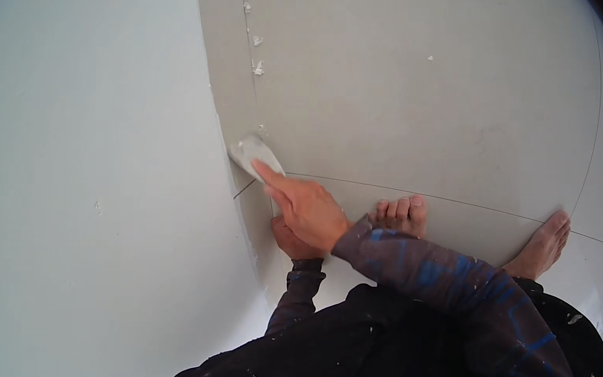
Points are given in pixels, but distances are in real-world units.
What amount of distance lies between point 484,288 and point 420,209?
0.157 meters

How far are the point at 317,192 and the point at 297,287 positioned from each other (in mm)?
213

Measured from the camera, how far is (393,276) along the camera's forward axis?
0.280 m

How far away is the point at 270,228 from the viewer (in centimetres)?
47.9

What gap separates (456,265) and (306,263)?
0.975 ft

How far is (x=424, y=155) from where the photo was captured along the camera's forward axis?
30.7 centimetres

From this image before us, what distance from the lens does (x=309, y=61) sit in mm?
315

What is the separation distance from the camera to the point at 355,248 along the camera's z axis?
29.2cm

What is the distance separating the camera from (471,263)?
0.243 metres

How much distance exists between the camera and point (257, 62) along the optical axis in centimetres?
34.0

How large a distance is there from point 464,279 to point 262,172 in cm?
31.0

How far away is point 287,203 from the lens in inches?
13.09

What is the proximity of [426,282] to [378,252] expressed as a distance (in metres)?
0.076

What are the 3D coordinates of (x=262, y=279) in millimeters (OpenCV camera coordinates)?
(-83, 195, 486)

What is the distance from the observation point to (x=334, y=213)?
12.68 inches

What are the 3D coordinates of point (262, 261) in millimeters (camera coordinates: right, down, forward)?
(-80, 151, 474)

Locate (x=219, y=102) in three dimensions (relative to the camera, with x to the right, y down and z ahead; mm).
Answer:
(-144, -157, 396)

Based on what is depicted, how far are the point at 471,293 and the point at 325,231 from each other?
0.212 meters
